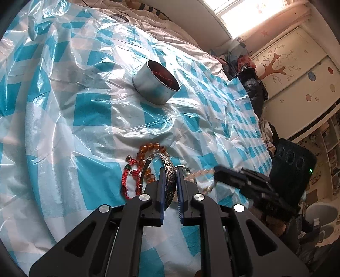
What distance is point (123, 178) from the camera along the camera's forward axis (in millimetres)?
138

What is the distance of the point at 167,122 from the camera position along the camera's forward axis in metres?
0.242

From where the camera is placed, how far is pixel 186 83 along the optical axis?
1.299ft

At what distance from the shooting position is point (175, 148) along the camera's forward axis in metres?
0.228

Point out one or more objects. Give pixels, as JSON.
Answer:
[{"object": "silver bangle", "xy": [167, 168]}]

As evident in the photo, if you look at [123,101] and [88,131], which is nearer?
[88,131]

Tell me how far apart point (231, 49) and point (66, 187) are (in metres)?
1.607

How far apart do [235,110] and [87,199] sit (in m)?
0.840

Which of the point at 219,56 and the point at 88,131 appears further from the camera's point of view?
the point at 219,56

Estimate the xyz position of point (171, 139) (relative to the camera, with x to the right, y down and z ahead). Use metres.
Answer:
(0.005, 0.001, 0.228)

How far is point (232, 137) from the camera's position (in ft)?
1.536

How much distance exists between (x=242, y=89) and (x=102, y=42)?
970 millimetres

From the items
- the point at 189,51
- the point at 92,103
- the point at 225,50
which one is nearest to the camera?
the point at 92,103

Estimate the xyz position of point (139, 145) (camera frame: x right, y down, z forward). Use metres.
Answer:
(-0.043, 0.010, 0.184)

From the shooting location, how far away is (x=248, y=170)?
0.627ft

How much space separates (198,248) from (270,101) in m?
1.755

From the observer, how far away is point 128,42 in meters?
0.322

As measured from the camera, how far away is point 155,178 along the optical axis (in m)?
0.177
